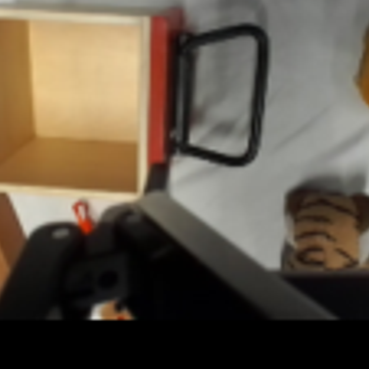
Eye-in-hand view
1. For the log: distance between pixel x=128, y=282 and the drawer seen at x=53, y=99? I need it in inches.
It comes to 9.9 in.
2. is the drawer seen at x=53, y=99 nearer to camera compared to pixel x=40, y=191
No.
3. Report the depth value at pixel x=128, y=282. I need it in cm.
It's about 11.0 cm away.
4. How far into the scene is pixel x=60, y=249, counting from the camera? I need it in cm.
Roughly 9.9 cm from the viewpoint.
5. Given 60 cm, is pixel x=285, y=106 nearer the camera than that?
Yes.
